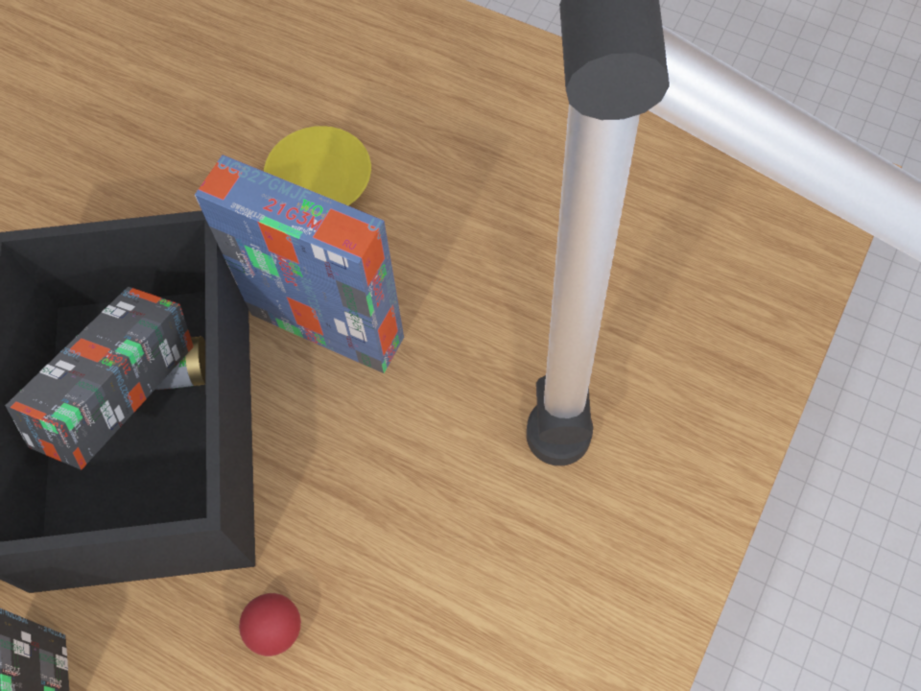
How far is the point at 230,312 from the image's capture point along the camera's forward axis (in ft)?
3.848

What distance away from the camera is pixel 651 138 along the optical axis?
1.392 meters

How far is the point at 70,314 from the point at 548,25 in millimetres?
1378

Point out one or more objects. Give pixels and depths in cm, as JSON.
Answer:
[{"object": "box", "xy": [101, 377], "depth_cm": 107.4}, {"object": "ball", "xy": [270, 624], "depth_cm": 106.0}]

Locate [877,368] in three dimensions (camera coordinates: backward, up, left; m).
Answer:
(-1.891, -0.043, -0.789)

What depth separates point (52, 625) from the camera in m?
1.130

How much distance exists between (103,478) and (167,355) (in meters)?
0.177

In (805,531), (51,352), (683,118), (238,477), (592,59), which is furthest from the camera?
(805,531)

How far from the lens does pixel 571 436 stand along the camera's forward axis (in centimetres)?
111.6

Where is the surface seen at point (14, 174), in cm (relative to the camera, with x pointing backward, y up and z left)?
(-139.0, 23.8, 62.0)

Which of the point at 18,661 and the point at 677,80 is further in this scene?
the point at 18,661

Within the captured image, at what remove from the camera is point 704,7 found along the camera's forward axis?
2.272 m

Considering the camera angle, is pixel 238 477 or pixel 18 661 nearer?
pixel 18 661

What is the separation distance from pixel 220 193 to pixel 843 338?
133.1 cm

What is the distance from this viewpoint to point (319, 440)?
3.989 feet

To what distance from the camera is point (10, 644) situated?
3.201 ft

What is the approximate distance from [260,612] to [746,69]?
1.668 metres

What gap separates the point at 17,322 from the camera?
116.5cm
